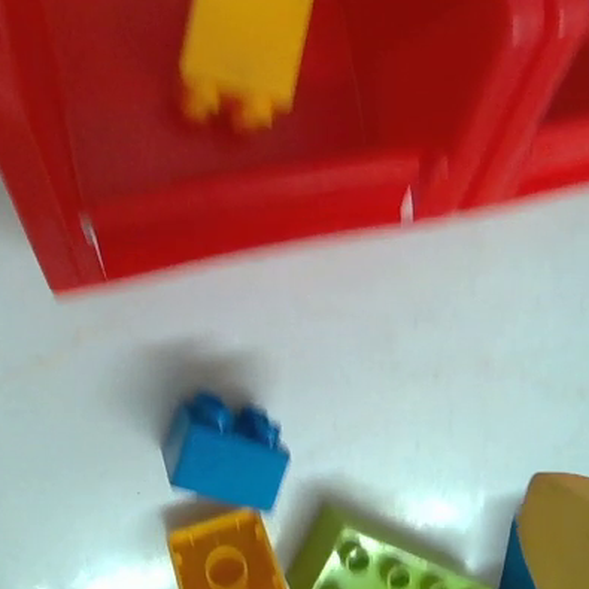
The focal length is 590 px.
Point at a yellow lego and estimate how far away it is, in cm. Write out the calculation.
Position in the image: (245, 36)
Endpoints: (189, 23), (303, 46)
Span in the image = sqrt((303 - 189)^2 + (46 - 23)^2) = 116 px
True span ≈ 3.2 cm
Distance from the camera = focal length * true span / span in the image = 590 * 3.2 / 116 = 16.3 cm
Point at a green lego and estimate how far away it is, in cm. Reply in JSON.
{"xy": [358, 583], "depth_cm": 18.9}
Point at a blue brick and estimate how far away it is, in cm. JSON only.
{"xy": [225, 457], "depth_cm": 16.8}
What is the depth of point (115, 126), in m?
0.185
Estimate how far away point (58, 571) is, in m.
0.192
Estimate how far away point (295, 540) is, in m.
0.206
